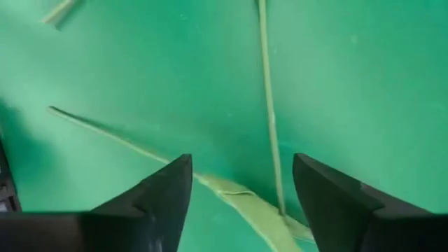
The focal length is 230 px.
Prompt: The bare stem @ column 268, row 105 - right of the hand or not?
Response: yes

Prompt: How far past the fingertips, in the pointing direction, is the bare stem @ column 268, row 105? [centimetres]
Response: 7.3

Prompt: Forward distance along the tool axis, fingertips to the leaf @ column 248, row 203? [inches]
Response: 1.7

